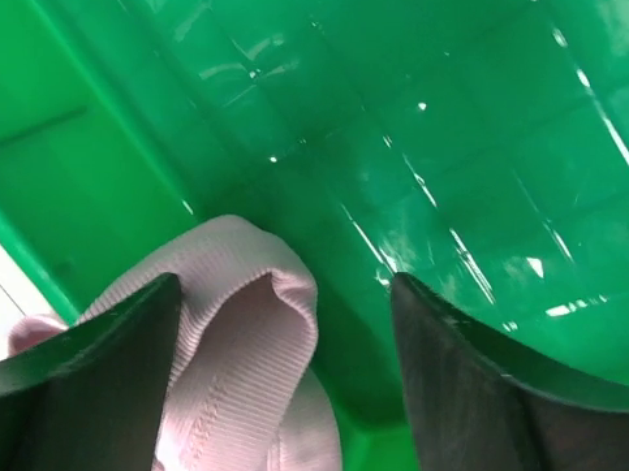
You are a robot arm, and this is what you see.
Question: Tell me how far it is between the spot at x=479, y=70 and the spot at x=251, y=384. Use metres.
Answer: about 0.112 metres

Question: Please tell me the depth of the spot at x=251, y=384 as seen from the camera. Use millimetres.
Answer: about 159 millimetres

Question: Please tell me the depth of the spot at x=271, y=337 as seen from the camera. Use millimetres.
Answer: about 163 millimetres

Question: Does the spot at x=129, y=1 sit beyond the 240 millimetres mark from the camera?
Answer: no

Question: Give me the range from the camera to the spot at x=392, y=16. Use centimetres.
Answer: about 13.5 centimetres

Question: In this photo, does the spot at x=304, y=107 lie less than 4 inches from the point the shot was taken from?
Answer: no

